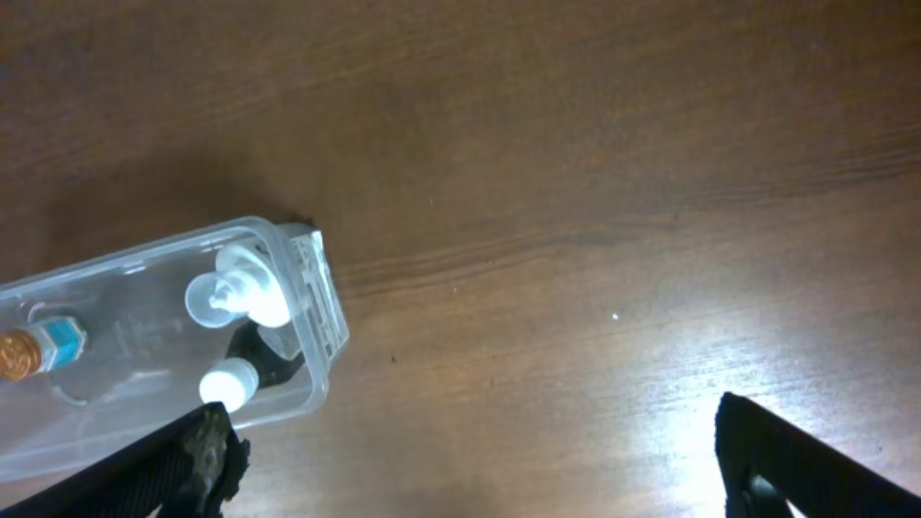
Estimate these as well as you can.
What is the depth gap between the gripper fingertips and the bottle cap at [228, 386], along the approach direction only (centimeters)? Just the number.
15.6
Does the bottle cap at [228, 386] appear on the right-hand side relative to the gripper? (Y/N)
N
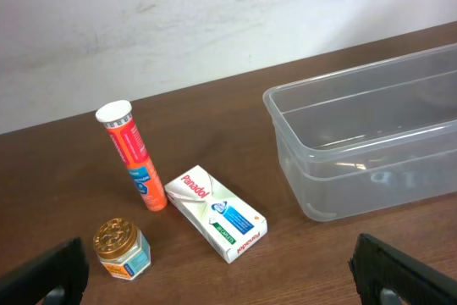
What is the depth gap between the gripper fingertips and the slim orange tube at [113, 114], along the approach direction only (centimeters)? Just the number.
17.4
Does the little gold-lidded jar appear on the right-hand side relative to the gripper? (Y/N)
N
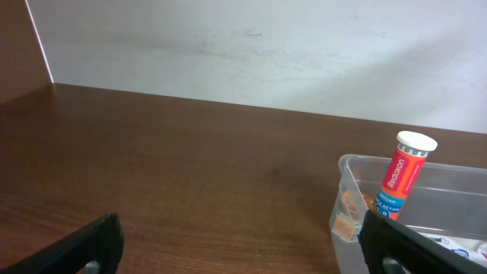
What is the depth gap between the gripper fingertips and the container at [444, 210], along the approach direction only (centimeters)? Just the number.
16.9
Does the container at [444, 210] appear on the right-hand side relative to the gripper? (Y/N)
Y
